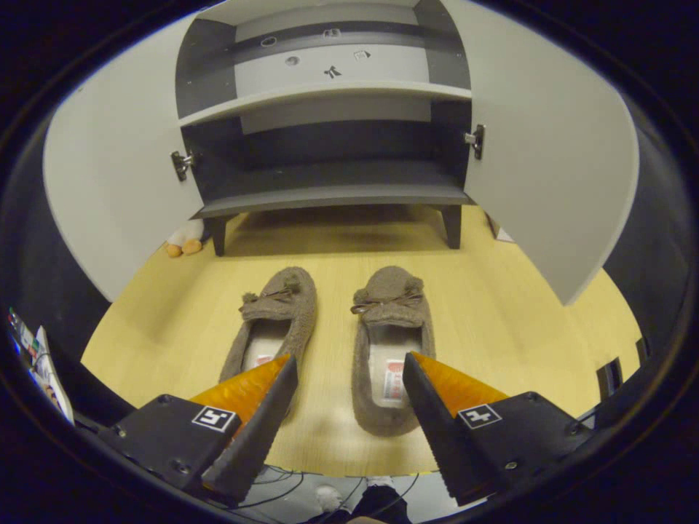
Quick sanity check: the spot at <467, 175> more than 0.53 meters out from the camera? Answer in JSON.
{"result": false}
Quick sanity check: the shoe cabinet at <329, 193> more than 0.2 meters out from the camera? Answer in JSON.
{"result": true}
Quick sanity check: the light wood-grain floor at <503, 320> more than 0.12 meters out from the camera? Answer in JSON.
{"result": true}
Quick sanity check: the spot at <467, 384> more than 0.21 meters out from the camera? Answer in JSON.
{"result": false}
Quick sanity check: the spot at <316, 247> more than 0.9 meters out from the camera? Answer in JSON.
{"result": false}
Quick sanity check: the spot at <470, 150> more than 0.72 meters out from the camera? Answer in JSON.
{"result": false}
